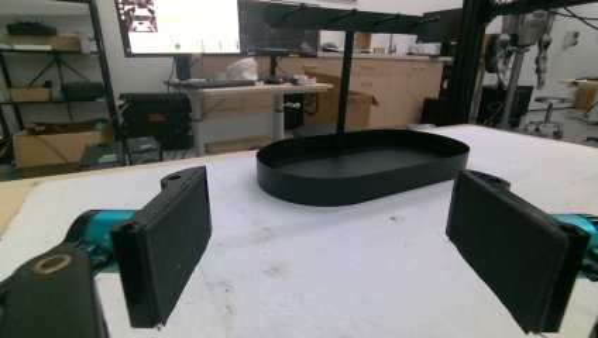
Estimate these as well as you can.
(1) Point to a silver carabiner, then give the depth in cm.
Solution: The camera can't see the silver carabiner from here.
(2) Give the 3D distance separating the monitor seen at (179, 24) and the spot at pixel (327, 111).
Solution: The direct distance between the monitor seen at (179, 24) and the spot at pixel (327, 111) works out to 113 cm.
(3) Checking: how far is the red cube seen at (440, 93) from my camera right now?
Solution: This photo doesn't show any red cube.
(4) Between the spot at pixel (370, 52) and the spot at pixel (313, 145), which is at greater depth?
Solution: Of the spot at pixel (370, 52) and the spot at pixel (313, 145), the one with the larger depth is the spot at pixel (370, 52).
